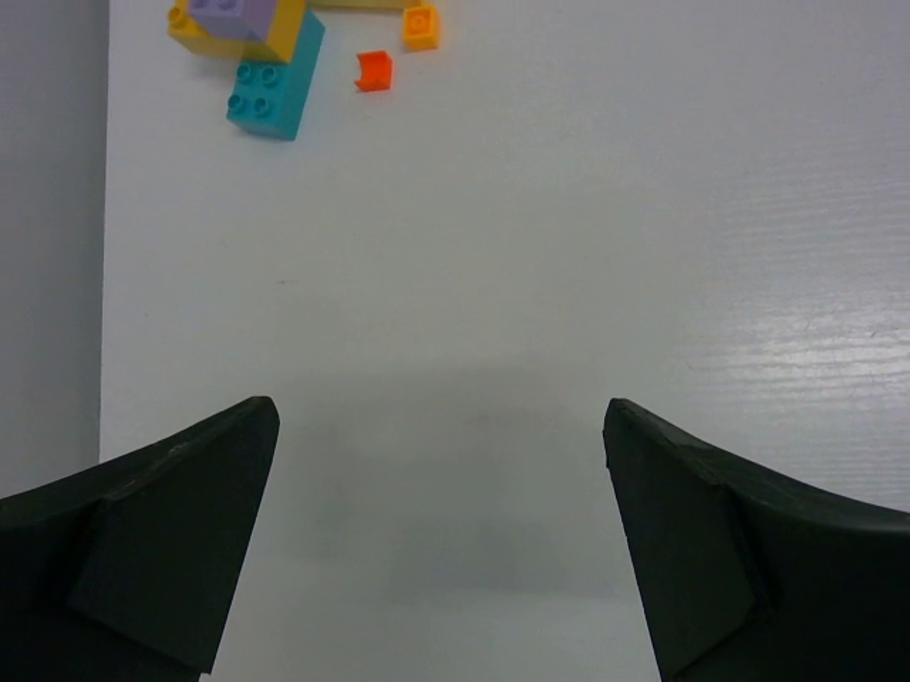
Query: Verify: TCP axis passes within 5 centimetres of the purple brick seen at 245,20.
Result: No
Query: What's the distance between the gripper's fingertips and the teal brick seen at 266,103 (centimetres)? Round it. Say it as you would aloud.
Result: Twenty-one centimetres
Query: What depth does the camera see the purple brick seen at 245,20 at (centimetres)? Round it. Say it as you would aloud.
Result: Twenty-five centimetres
